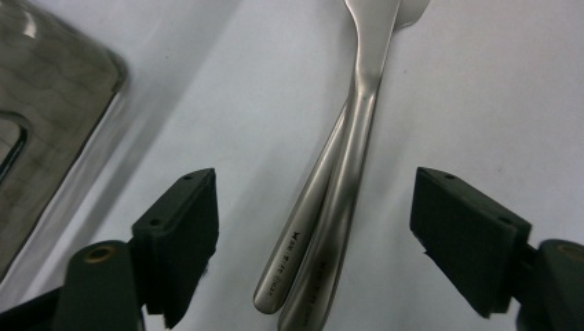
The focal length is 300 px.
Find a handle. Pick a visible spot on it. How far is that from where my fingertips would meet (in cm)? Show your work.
Where the fingertips would meet: pixel (317, 185), depth ≈ 11.4 cm
Handle: pixel (283, 265), depth ≈ 12.5 cm
Ahead = object depth − fingertip depth = 12.5 − 11.4 = 1.1 cm
Right of the fingertips ≈ -1.3 cm
Down from the fingertips ≈ 3.4 cm
Straight-line distance = √(ahead² + right² + down²) = √(1.1² + (-1.3)² + 3.4²) = 3.8 cm
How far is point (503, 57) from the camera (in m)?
0.122
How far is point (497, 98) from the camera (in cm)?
12.2
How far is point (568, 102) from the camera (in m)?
0.121
